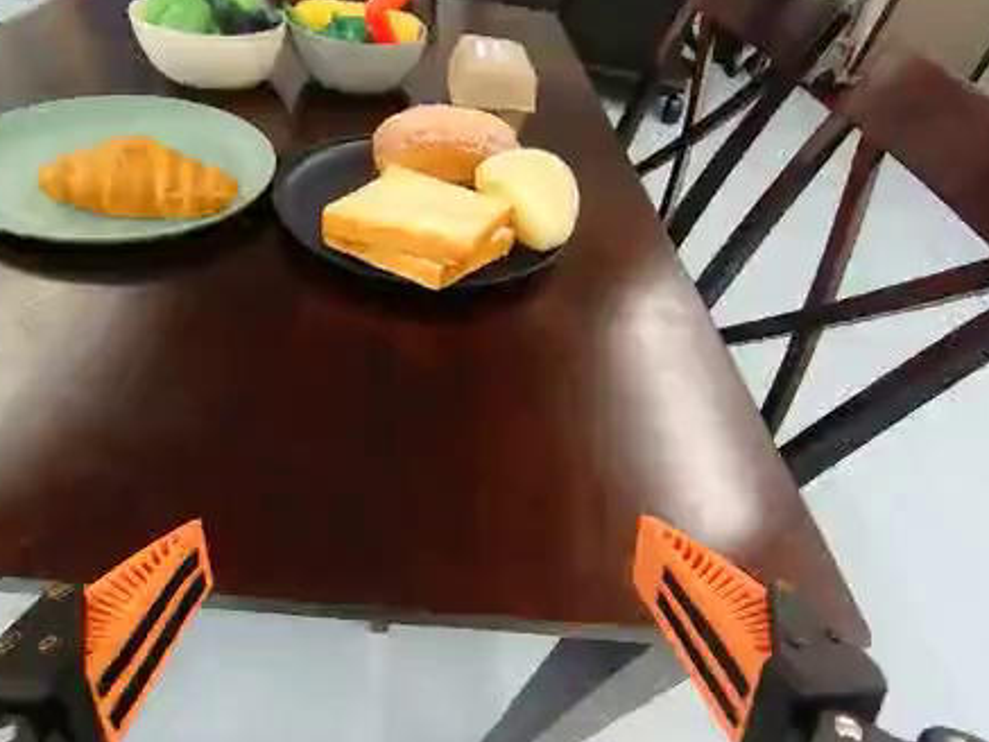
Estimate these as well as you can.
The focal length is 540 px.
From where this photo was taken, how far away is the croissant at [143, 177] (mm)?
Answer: 402 mm
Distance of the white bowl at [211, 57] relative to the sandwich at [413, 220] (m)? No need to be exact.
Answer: 0.37 m
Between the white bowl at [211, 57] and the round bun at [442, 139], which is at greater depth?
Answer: The white bowl
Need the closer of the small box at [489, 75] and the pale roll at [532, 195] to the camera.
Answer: The pale roll
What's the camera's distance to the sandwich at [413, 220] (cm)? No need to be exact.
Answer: 37 cm
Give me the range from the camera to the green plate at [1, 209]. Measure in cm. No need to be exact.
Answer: 39 cm
